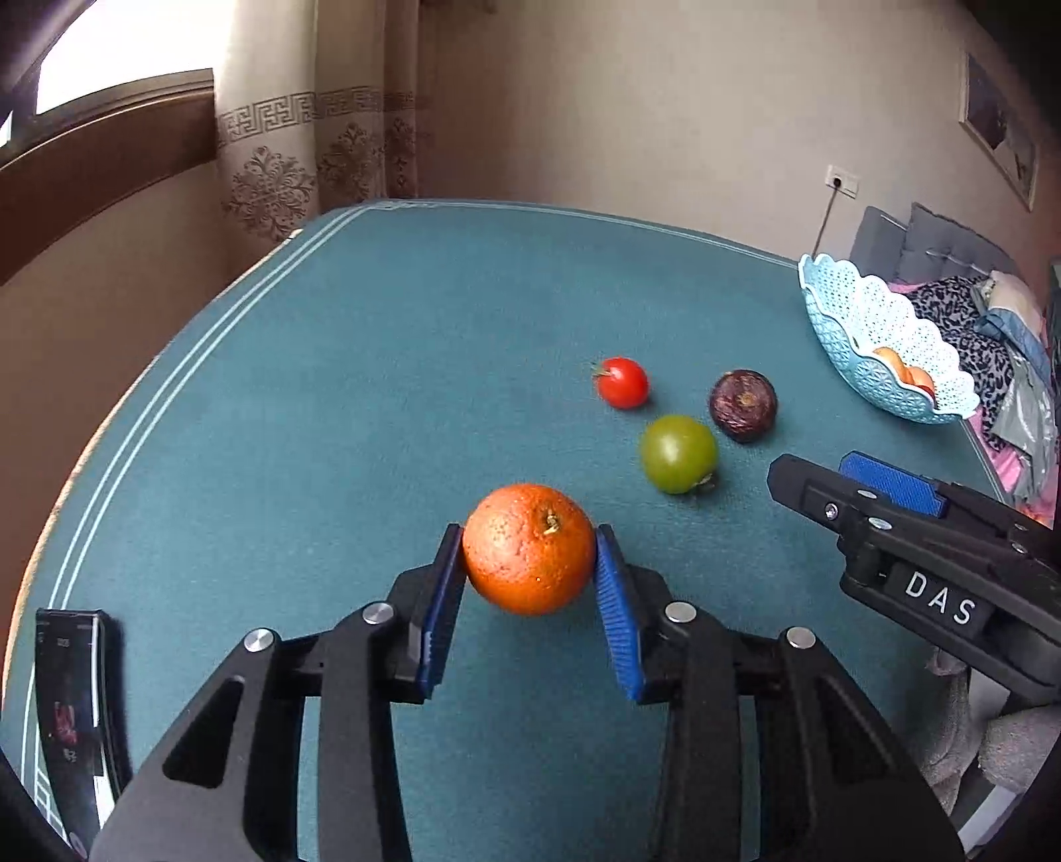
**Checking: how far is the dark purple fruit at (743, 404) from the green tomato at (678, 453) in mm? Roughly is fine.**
About 69 mm apart.

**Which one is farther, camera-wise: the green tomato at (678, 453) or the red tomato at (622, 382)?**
The red tomato is deeper.

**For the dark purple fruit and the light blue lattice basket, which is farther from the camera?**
Looks like the light blue lattice basket.

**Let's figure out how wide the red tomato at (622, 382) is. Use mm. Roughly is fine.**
29 mm

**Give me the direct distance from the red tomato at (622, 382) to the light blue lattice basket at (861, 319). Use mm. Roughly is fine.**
My estimate is 344 mm.

